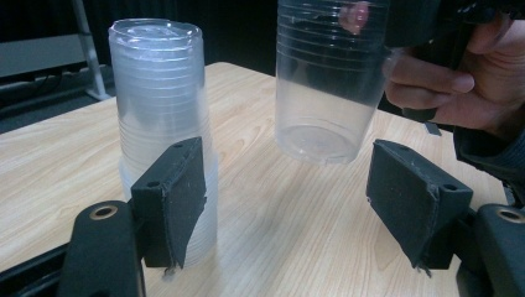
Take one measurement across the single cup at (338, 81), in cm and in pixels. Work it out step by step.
Physical size ≈ 5.1 cm
Edge pixels: (277, 80), (383, 82)
Size in the image = sqrt((383 - 277)^2 + (82 - 80)^2) = 106 px
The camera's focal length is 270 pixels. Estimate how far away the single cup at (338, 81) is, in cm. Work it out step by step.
Distance = focal length * physical size / size in the image = 270 * 5.1 / 106 = 13.0 cm
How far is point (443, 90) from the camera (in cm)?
17.6
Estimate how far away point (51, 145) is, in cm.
34.3
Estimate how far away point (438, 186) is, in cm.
7.1
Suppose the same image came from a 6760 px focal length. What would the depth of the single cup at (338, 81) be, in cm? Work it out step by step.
Distance = focal length * physical size / size in the image = 6760 * 5.1 / 106 = 325.2 cm
